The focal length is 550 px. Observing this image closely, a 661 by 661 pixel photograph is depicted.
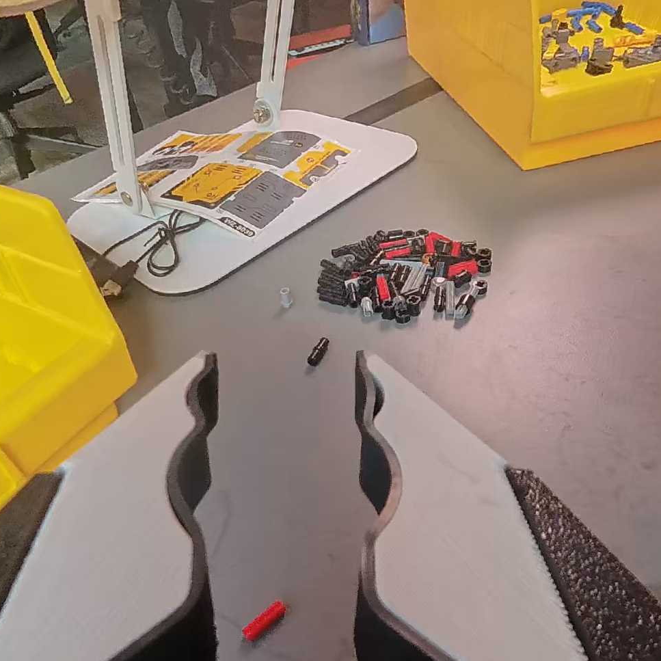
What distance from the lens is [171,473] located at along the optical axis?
89mm

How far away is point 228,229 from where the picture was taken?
0.359 metres

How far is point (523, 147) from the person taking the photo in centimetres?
37.1

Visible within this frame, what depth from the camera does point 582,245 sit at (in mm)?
315

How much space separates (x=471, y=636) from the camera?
6.4 cm

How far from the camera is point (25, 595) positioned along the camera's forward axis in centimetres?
6.5

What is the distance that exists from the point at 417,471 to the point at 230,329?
8.50 inches

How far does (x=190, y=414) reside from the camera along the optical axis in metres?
0.105

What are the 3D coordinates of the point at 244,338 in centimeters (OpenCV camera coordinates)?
(-4.7, 0.8, 28.8)

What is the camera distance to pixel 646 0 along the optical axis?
1.752ft

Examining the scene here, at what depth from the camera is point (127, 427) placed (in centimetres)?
10.1

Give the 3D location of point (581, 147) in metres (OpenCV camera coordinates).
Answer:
(0.151, -0.106, 0.373)

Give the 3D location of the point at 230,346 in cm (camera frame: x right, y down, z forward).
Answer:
(-5.4, 1.1, 28.5)
